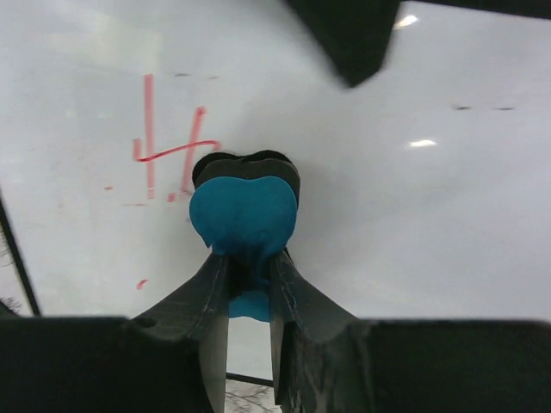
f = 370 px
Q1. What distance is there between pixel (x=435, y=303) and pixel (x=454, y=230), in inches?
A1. 2.0 in

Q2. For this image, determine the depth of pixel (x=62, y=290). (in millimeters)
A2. 184 mm

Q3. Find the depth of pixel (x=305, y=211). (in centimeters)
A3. 16.0 cm

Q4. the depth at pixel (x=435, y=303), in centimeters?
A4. 20.4 cm

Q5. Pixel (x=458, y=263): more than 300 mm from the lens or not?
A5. no

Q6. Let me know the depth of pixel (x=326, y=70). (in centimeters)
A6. 12.6 cm

